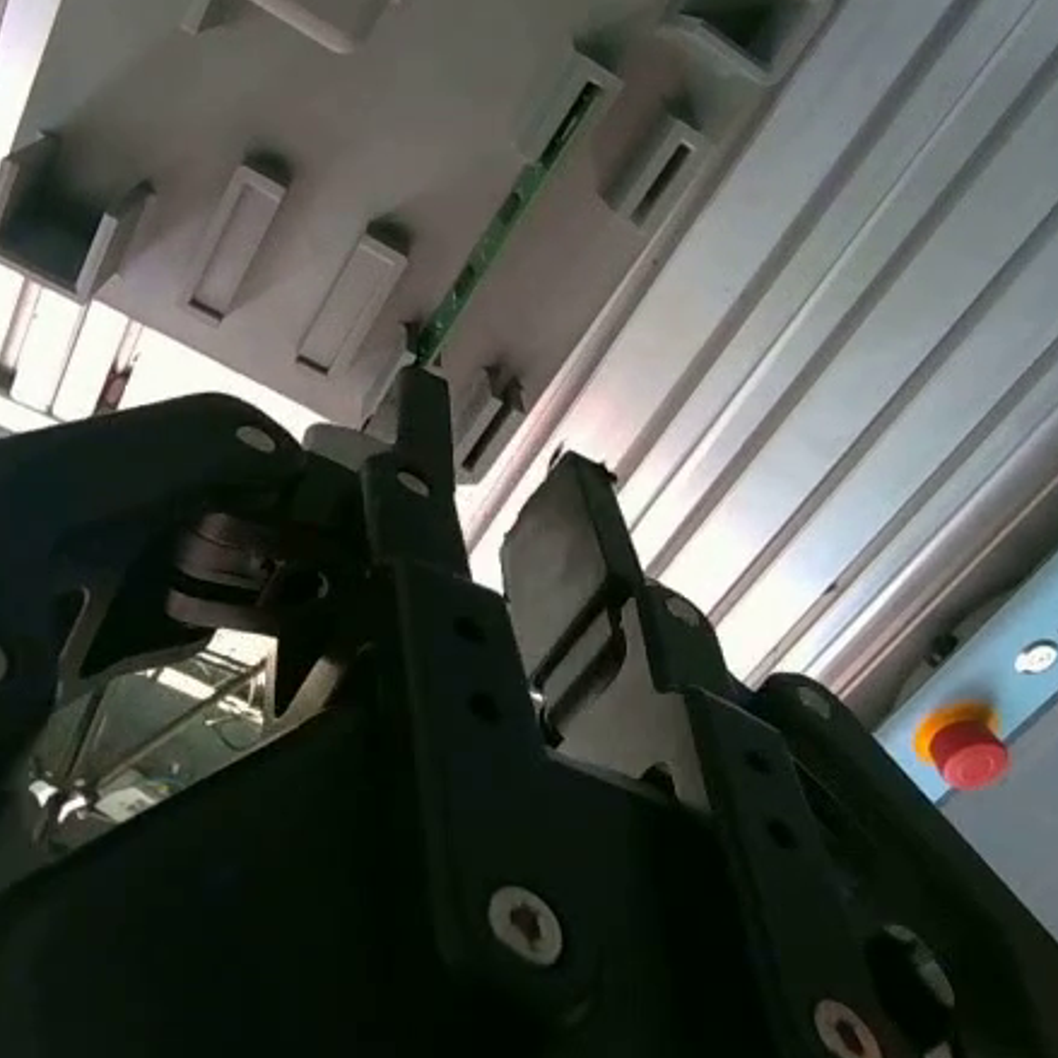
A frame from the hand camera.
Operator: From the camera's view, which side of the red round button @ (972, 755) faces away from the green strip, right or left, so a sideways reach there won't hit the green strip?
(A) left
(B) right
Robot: (B) right
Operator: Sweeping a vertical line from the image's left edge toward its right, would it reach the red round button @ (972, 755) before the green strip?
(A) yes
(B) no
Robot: (B) no
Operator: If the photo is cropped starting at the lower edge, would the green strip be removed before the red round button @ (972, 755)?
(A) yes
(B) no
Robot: (B) no
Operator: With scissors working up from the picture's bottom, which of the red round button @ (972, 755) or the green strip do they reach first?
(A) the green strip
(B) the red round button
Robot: (B) the red round button
